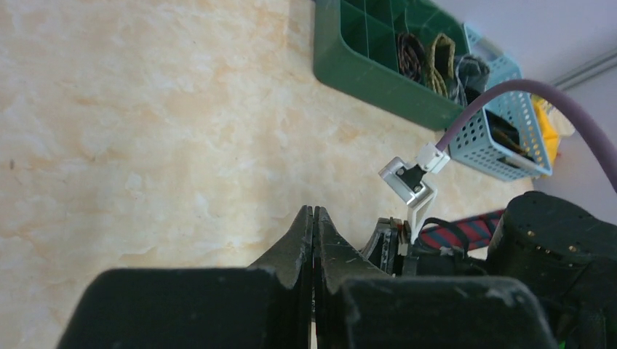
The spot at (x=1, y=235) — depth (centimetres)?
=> 23.9 centimetres.
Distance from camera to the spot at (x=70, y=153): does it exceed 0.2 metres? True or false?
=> True.
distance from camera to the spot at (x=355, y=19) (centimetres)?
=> 49.0 centimetres.
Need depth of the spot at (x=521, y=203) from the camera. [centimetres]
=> 21.3 centimetres.
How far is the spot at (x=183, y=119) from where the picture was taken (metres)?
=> 0.347 metres.
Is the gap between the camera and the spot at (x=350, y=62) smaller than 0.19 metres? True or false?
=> False.
